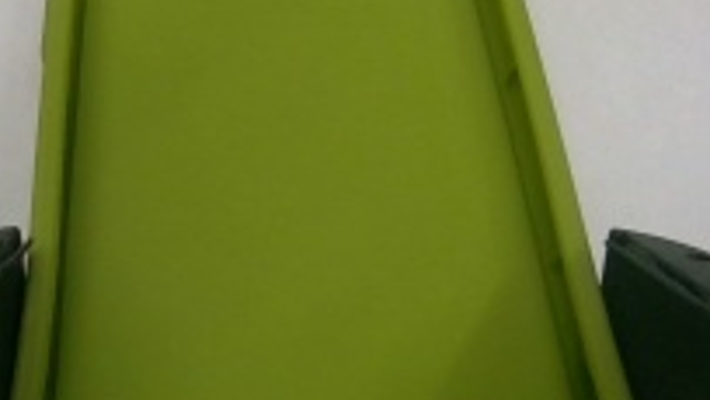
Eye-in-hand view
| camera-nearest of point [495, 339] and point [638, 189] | point [495, 339] |
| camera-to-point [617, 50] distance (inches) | 5.7 |
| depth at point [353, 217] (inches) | 3.9 |
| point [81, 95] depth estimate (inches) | 4.1 |
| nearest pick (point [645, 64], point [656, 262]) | point [656, 262] |
